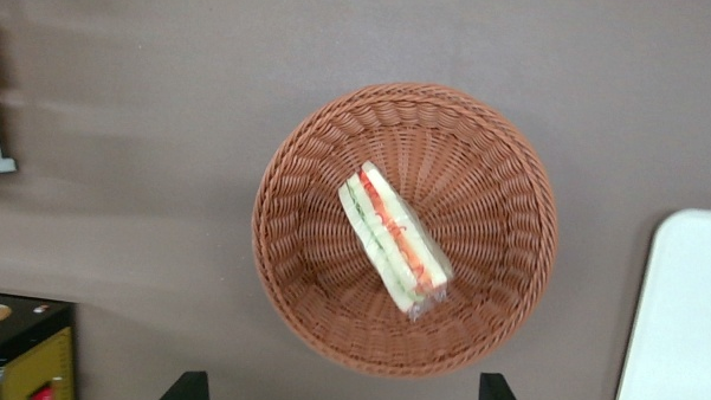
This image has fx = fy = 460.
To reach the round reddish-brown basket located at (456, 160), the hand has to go right.
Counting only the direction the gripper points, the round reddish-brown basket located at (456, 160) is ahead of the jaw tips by 31 centimetres.
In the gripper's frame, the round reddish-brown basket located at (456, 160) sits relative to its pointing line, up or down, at 7 centimetres up.
